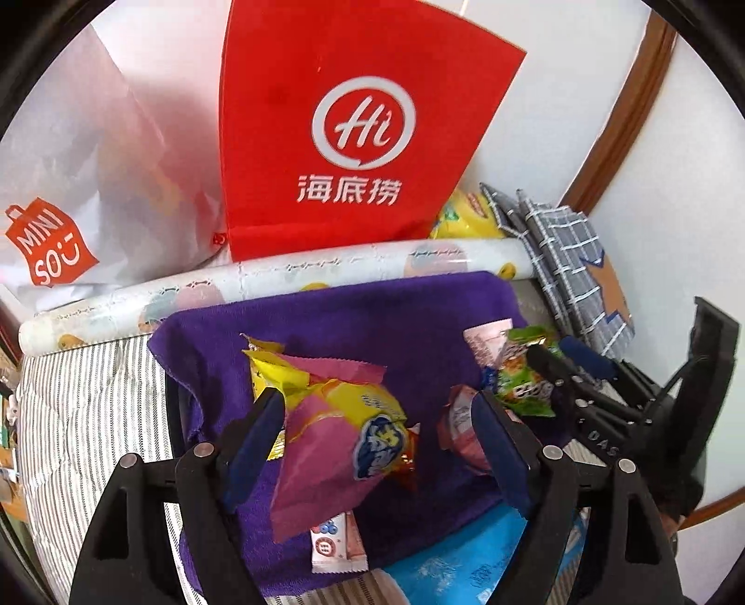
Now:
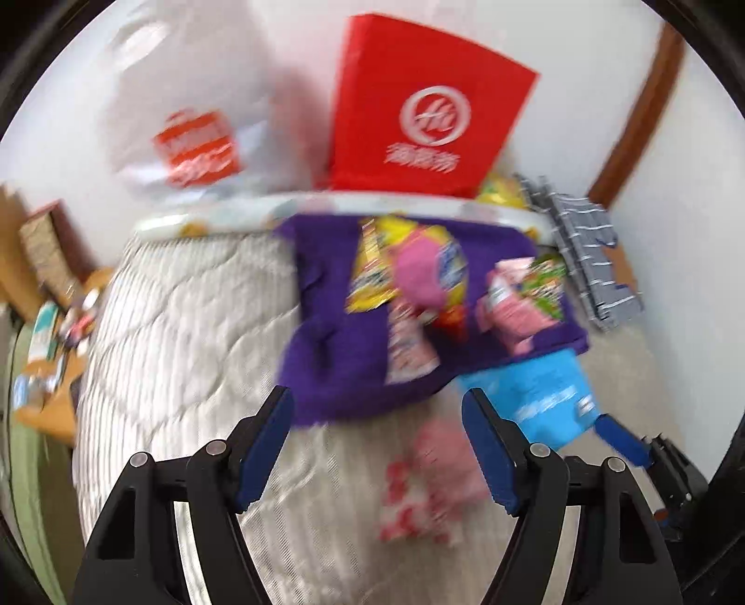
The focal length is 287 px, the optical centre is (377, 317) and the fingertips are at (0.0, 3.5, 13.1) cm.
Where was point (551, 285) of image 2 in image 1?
[538, 382]
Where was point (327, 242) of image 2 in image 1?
[217, 347]
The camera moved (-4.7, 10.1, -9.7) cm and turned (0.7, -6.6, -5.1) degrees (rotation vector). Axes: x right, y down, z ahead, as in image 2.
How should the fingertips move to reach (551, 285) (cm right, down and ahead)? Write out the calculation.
Same point in image 1: (538, 382)
Lens distortion: too large to triangulate
Depth ~ 28.3 cm
Right of the camera ~ 19.8 cm
Down from the camera ~ -3.7 cm
From the fingertips = (right, down, depth) - fingertips = (19.8, -3.7, 28.3) - (0.0, 3.5, 13.1) = (19.8, -7.2, 15.2) cm
Between the fingers? no
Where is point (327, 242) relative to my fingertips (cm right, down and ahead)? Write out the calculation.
Same point in image 1: (217, 347)
Lens distortion: significant, but it mostly cancels in the depth
Without the rotation = (217, 347) rotated by (-0.7, 6.6, 5.1) degrees = (256, 337)
Shift in y = 337 - 242 = 95 px
Pixels from centre = 337 - 317 = 20 px
Depth = (focal length * move down - pixels from centre * move ahead) / shift = (287 * 10.1 - 20 * (-9.7)) / 95 = (2898.7 - (-194)) / 95 = 3092.7 / 95 = 32.6 cm
Right of the camera ~ -5.9 cm
Down from the camera ~ -8.8 cm
From the fingertips = (right, down, depth) - fingertips = (-5.9, -8.8, 32.6) - (0.0, 3.5, 13.1) = (-5.9, -12.3, 19.5) cm
Between the fingers? no
